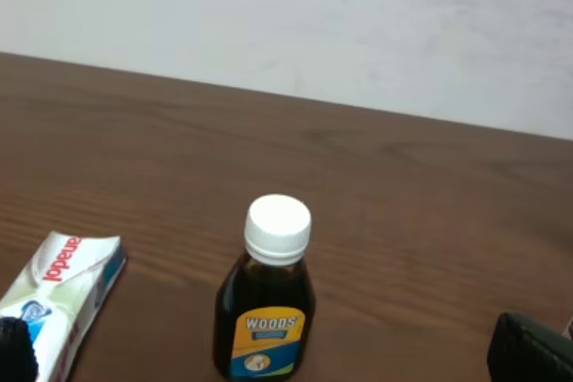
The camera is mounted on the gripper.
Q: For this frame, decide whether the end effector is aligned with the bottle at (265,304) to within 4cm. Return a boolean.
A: False
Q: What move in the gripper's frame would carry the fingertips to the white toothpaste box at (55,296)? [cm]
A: It's 11cm to the left, 11cm down and 14cm forward.
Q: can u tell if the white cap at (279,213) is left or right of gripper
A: Pretty sure it's right.
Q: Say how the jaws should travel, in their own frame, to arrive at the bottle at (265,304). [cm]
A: The fingertips will meet the bottle at (265,304) after a gripper-frame move of 1cm to the right, 9cm down and 11cm forward.
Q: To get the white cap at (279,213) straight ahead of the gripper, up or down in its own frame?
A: In the end effector's frame, the vertical direction toward the white cap at (279,213) is down.
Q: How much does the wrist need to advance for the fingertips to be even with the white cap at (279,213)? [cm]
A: 12cm in the pointing direction.
